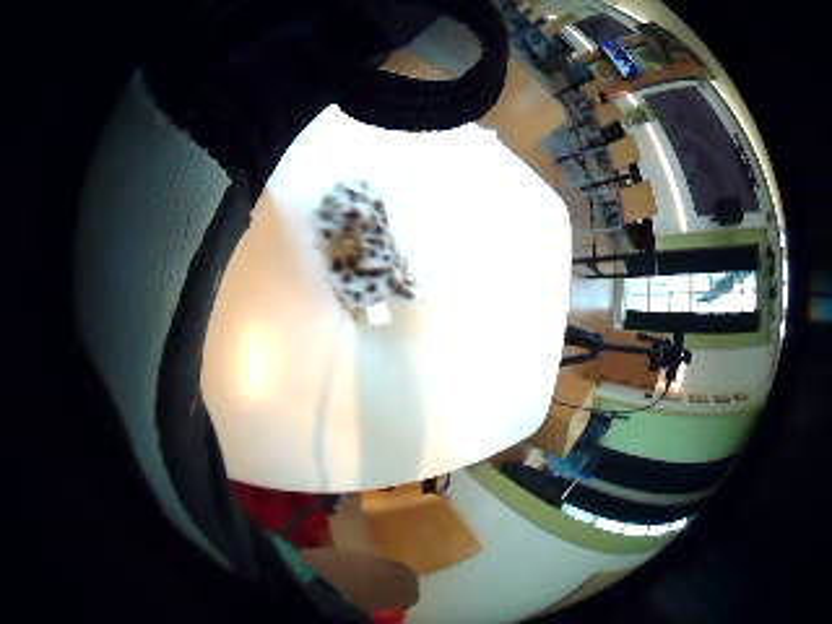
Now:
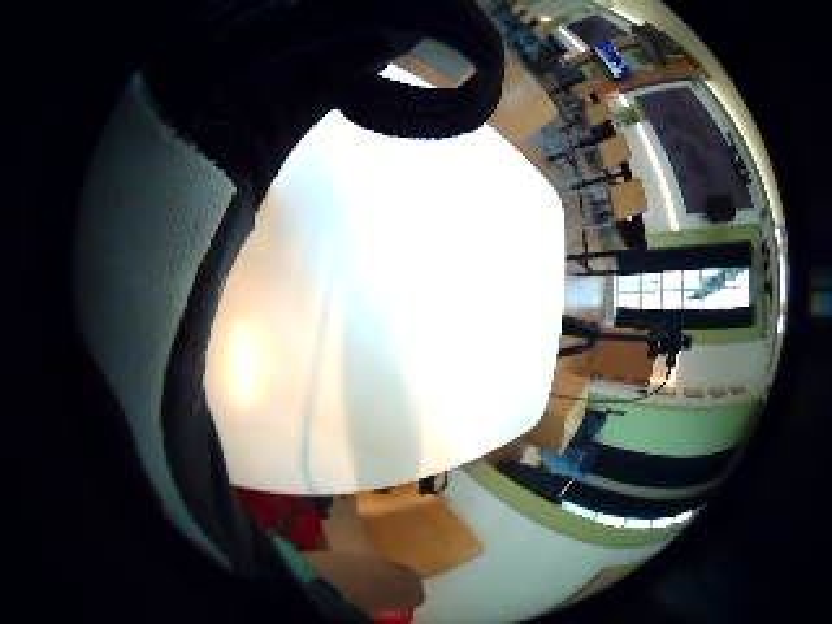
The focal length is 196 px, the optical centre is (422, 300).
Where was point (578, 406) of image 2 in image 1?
[581, 412]
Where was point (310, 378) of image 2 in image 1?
[329, 389]
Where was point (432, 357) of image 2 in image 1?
[437, 370]
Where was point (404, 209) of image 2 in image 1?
[412, 237]
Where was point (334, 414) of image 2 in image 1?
[349, 419]
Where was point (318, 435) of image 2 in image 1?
[334, 437]
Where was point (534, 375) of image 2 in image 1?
[532, 384]
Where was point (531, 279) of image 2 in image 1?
[532, 295]
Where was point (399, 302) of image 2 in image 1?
[407, 323]
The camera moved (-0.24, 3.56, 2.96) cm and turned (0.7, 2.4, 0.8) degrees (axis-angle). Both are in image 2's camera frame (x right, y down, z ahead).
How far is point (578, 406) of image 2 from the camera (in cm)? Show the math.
Same point in image 1: (581, 412)
Lens distortion: too large to triangulate
Estimated depth ≈ 121.1 cm
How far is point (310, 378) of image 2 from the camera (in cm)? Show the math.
Same point in image 1: (329, 389)
Lens distortion: too large to triangulate
Estimated depth ≈ 20.9 cm
